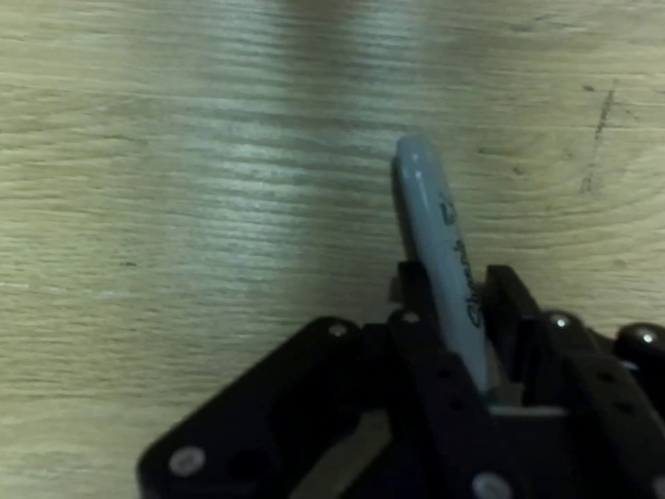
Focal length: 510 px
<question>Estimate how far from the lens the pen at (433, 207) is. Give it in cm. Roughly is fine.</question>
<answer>16 centimetres</answer>
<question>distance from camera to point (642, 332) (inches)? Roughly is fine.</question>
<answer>5 inches</answer>
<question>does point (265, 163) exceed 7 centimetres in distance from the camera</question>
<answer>yes</answer>
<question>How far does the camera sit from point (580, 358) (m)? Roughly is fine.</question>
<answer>0.10 metres</answer>
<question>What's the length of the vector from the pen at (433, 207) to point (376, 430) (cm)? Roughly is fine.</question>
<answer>8 centimetres</answer>
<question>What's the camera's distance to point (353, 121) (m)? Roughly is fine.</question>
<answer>0.18 metres</answer>
